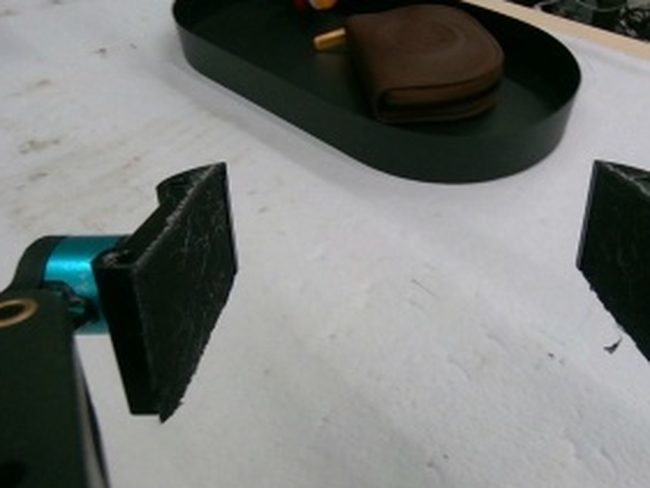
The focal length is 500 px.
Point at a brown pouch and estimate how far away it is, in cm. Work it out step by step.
Pixel: (426, 54)
Edges: (362, 74), (501, 51)
Size in pixels = sqrt((501 - 362)**2 + (74 - 51)**2) = 141 px
Real size ~ 8.4 cm
Depth = focal length * real size / size in pixels = 500 * 8.4 / 141 = 29.8 cm
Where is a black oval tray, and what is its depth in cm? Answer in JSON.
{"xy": [246, 35], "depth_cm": 38.3}
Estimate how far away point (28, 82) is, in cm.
33.7
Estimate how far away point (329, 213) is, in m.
0.246
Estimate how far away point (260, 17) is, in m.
0.408
